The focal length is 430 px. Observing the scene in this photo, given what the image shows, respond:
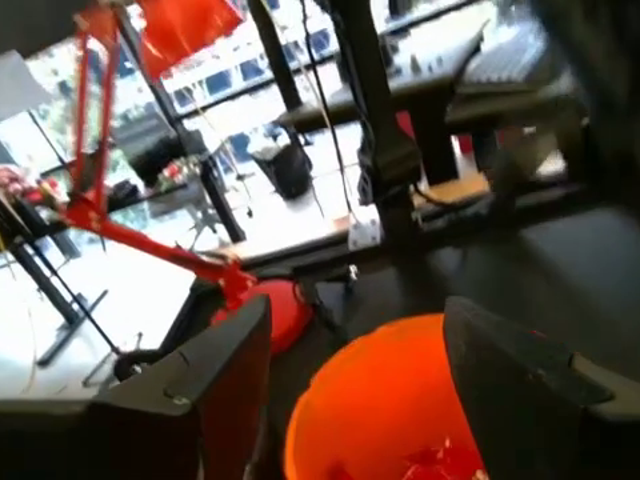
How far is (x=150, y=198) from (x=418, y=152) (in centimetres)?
164.8

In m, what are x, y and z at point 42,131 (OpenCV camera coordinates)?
(-2.208, -0.862, 3.331)

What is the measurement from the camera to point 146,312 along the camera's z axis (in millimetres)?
2600

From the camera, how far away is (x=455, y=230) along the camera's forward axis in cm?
63.5

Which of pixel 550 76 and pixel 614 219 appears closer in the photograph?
pixel 614 219

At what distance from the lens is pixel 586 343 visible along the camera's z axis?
1.342ft

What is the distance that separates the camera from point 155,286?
9.496ft

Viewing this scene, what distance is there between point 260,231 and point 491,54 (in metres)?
2.145

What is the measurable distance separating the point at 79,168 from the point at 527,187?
0.611 meters

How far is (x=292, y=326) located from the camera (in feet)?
1.818

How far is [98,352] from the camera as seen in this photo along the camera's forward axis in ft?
7.827

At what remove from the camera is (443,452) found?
0.328 metres

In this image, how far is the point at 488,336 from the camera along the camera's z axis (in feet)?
0.262

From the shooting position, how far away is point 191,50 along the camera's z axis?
1.391ft

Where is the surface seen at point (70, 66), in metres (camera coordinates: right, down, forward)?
(-1.877, -1.305, 3.159)

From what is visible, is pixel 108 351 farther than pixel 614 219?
Yes

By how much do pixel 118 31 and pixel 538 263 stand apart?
0.542 meters

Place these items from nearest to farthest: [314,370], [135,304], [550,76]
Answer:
[314,370] → [550,76] → [135,304]

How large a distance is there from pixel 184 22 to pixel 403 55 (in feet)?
2.762

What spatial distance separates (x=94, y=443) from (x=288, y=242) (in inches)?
29.03

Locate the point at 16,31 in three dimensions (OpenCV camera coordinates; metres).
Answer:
(-2.180, -1.499, 3.008)

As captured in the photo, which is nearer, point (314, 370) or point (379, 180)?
point (314, 370)

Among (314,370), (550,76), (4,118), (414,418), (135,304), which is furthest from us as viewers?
(4,118)
